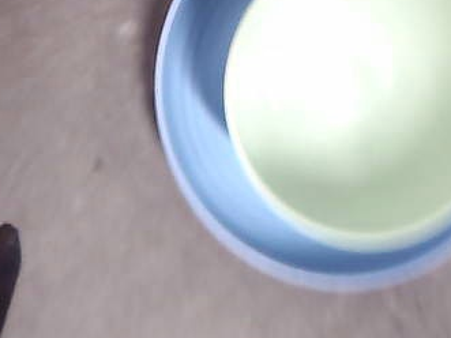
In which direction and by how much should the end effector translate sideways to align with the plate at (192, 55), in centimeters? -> Maybe 2.9 cm left.
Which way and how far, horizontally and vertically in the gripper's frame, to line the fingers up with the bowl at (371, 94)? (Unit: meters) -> You'd move 0.065 m right and 0.049 m down.
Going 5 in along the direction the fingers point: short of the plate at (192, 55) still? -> Yep.
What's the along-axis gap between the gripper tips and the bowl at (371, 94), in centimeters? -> About 20.8 cm.
